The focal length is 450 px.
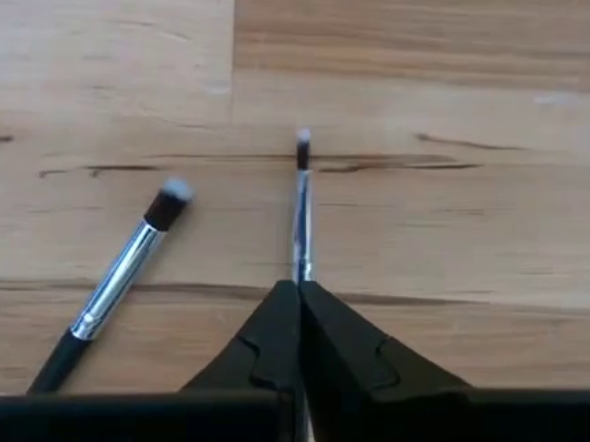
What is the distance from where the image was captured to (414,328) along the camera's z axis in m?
0.126

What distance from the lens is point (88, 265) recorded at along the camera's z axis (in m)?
0.119

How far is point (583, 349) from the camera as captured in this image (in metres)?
0.129

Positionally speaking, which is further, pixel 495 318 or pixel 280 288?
pixel 495 318

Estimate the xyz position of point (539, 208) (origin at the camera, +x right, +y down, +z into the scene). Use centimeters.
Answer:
(6.0, -0.3, 11.5)

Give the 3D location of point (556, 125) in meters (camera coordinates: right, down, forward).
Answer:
(0.060, -0.022, 0.108)

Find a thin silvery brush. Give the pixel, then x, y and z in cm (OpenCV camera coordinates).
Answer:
(302,208), at (0.2, -0.3, 11.4)

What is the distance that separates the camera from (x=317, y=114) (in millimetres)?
106

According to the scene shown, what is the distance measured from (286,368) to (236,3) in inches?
3.05

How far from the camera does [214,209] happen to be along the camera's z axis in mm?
114

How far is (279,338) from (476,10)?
0.265 ft

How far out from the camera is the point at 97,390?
0.436 feet

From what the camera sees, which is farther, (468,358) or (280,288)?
(468,358)

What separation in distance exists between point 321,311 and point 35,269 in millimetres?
84

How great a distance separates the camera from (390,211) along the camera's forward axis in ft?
0.376

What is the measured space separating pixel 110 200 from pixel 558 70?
0.361 feet

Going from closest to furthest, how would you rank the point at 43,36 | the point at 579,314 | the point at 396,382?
the point at 396,382
the point at 43,36
the point at 579,314

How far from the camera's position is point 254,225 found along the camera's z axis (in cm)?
11.5

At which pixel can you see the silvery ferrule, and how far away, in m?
(299, 265), 0.119 m
